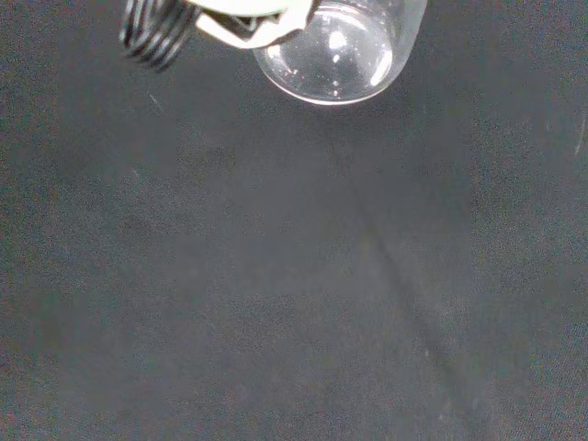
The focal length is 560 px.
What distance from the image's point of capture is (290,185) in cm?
24.6

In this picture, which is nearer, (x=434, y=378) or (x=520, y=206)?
(x=434, y=378)

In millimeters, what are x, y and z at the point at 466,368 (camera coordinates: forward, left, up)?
(210, -63, -55)

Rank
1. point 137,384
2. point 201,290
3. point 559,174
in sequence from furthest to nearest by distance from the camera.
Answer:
point 559,174 → point 201,290 → point 137,384

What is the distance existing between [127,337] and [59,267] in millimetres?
39

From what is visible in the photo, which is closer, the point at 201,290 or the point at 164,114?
the point at 201,290

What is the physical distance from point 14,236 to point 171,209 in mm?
60

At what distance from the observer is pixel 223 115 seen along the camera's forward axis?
0.867 feet

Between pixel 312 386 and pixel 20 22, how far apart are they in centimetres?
22.8

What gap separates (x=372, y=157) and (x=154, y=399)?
141 millimetres

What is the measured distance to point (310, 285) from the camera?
0.726 ft

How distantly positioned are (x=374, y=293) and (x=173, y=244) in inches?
3.24

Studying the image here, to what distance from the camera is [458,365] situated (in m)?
0.211

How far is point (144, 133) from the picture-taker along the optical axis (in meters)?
0.253

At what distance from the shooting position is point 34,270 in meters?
0.212

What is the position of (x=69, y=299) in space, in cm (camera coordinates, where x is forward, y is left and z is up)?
(20.7, 8.3, -2.9)

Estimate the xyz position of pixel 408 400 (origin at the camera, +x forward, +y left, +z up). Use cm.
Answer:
(20.2, -4.0, -6.4)

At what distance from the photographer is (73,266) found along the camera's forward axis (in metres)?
0.214

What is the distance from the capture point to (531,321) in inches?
8.83

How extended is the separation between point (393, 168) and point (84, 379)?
6.12 inches

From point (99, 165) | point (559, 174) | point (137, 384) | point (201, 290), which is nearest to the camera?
point (137, 384)

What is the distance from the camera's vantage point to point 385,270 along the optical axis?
0.229 m

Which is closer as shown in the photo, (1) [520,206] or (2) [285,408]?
(2) [285,408]
